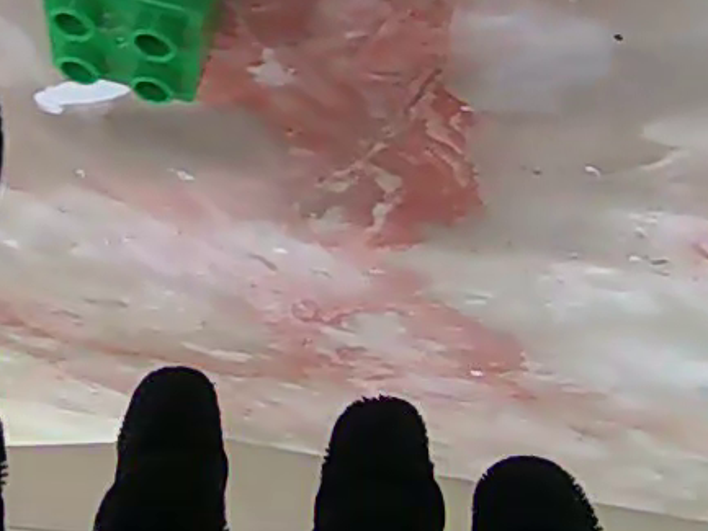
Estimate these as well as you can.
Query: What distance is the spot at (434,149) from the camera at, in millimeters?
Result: 220
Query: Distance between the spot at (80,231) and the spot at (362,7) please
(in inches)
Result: 6
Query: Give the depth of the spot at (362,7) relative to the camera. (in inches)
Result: 7
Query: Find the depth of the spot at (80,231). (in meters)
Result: 0.30
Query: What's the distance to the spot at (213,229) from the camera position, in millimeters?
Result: 281
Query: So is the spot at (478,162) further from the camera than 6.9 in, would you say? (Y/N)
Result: Y
